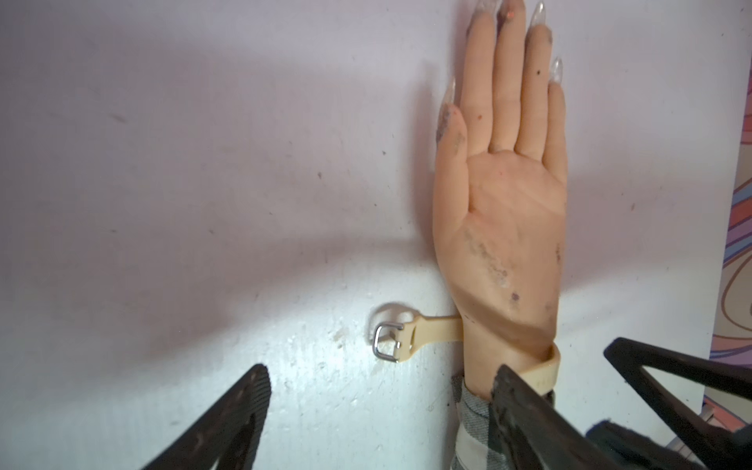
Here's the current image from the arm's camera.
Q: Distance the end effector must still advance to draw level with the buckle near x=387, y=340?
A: 44 millimetres
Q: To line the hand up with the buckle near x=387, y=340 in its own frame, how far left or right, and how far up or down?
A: 6 millimetres right, then 30 millimetres down
